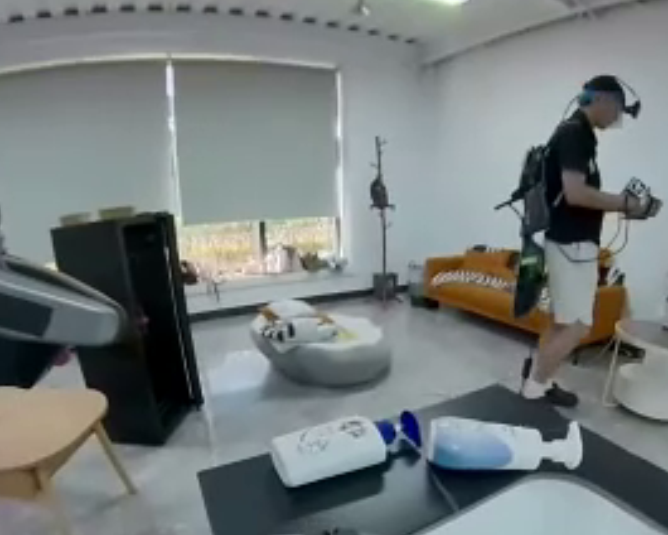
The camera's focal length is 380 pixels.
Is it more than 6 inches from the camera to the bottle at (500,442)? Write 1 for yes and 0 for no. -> 1
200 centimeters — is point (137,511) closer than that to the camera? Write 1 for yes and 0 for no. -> 1
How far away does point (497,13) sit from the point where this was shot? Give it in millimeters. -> 3240 millimeters
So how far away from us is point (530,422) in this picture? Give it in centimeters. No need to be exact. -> 46 centimeters
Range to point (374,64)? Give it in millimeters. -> 4103 millimeters
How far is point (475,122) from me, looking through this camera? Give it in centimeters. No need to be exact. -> 387 centimeters
